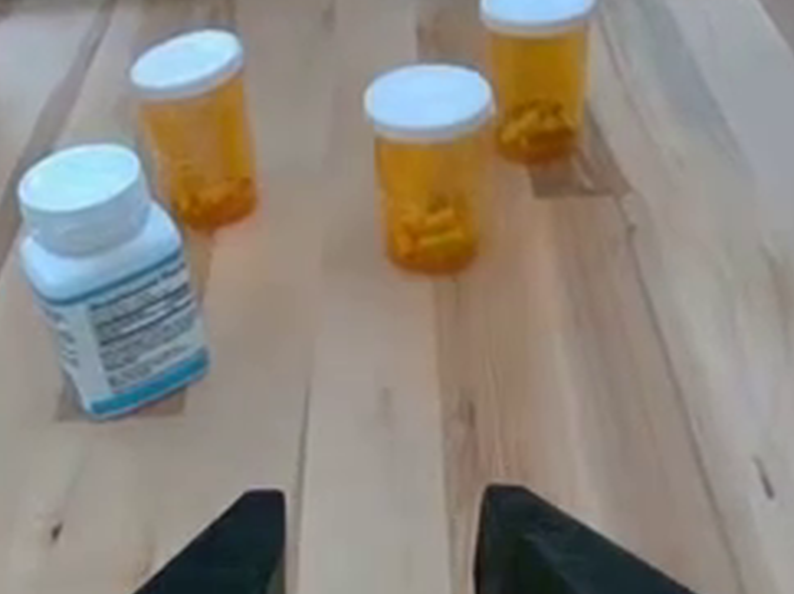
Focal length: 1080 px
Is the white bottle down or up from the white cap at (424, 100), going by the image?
Down.
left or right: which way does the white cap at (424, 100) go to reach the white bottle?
Left.
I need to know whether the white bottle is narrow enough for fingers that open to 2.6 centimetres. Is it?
No.
